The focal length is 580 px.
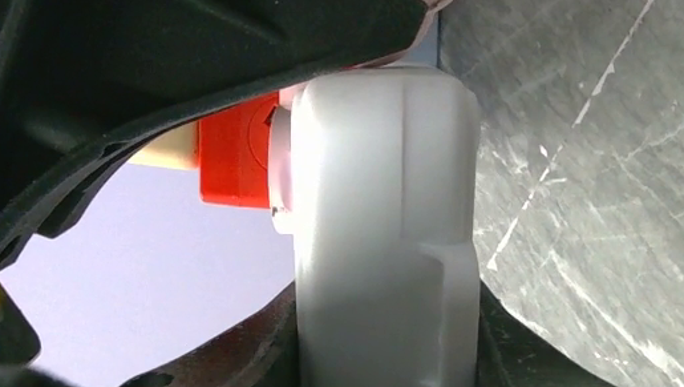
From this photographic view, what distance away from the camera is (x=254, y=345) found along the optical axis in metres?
0.094

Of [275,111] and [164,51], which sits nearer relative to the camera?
[164,51]

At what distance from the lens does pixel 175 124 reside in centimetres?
14.6

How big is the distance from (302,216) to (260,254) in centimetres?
68.0

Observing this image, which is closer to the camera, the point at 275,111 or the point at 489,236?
the point at 275,111

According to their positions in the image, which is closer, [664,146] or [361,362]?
[361,362]

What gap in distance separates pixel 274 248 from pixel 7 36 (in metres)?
0.654

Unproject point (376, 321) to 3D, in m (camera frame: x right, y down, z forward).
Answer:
(0.006, 0.021, 0.094)

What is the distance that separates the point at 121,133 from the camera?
13.5 cm

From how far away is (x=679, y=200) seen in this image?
215 mm

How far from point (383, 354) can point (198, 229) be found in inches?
27.92

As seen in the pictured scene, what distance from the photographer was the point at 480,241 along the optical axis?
1.508ft

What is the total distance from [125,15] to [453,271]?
9.4 centimetres

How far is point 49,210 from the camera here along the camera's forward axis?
14.5 centimetres

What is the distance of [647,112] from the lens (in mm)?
217

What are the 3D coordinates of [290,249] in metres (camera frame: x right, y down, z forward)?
(-0.066, 0.074, 0.770)

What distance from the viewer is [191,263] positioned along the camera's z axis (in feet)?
2.477

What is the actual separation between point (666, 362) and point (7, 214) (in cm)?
27.1

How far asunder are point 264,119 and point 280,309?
12.8 centimetres

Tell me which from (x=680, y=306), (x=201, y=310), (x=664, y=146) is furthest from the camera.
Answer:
(x=201, y=310)

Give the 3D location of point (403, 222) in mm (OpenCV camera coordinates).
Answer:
(10, 5, 91)

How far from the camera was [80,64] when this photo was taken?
13.4 cm

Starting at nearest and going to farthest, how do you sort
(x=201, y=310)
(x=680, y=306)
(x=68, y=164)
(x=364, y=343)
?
(x=364, y=343), (x=68, y=164), (x=680, y=306), (x=201, y=310)
